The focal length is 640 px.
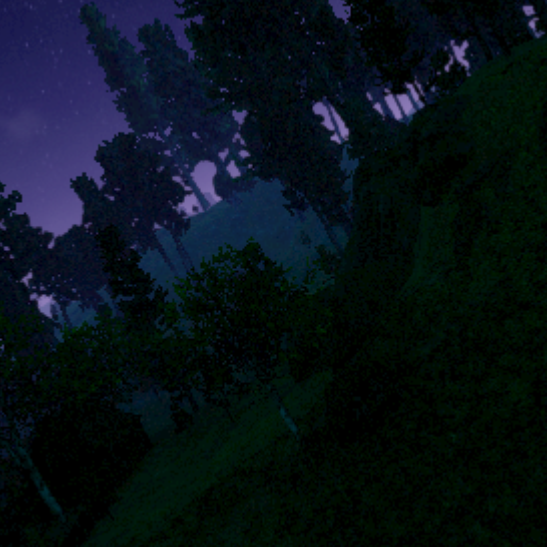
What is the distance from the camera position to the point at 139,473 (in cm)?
5667

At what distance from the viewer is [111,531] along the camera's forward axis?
134ft

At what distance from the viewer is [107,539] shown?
3928cm

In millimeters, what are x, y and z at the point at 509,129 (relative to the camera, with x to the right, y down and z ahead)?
(12411, -7557, 32701)

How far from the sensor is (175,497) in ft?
131

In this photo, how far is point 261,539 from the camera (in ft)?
85.1

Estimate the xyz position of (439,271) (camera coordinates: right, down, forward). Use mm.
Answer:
(9585, -146, 36137)

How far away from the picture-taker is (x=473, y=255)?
33.5 m

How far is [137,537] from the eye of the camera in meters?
36.4

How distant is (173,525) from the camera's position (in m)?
34.2

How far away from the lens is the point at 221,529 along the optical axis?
2964 centimetres
